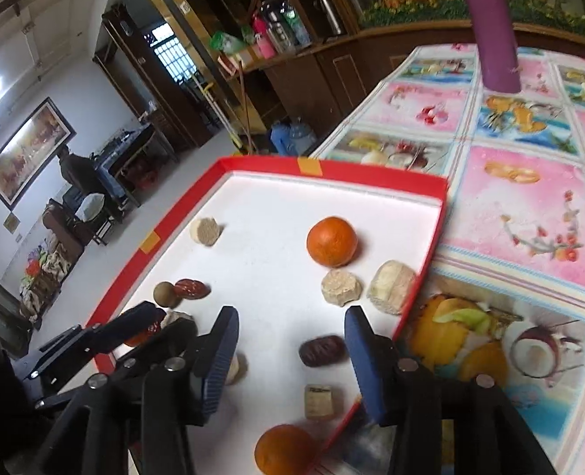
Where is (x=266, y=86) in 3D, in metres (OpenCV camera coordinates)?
(-0.199, -1.158, 1.839)

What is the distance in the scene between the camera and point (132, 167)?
3.40 m

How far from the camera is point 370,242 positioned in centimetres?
18.4

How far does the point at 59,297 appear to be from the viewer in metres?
2.63

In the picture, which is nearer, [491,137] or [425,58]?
[491,137]

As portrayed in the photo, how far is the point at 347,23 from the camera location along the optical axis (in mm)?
1021

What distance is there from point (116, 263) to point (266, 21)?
8.085 feet

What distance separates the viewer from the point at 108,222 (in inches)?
122.10

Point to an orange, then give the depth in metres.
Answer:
(285, 451), 0.095 metres

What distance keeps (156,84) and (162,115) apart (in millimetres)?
515

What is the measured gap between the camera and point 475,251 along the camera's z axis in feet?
0.49

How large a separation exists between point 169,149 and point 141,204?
89.8 cm

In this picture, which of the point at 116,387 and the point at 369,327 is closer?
the point at 116,387

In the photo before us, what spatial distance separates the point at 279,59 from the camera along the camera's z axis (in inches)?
50.60

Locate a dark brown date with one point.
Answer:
(322, 350)

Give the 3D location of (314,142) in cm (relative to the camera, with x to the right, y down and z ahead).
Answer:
(13.0, -56.3, 152.9)

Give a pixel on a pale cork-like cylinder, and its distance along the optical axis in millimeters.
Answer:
(341, 287), 155 millimeters

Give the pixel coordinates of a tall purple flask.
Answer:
(494, 21)

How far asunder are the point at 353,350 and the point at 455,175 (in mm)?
179

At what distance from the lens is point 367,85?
1.25m

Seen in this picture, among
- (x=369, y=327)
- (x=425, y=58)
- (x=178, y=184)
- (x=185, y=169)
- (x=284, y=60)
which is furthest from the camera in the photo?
(x=185, y=169)
